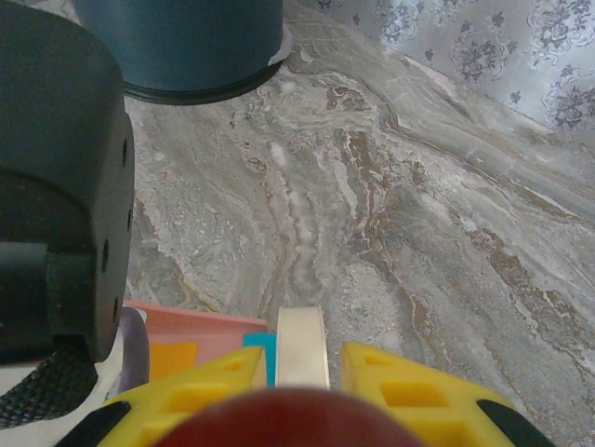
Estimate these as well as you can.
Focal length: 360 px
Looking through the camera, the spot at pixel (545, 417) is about 23.5 centimeters away.
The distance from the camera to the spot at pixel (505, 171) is 36.4 centimeters.
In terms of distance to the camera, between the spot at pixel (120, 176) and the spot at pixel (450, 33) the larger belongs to the spot at pixel (450, 33).
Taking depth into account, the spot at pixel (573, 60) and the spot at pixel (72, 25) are 45.2 centimeters apart.
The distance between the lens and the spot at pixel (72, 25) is 6.1 centimeters.
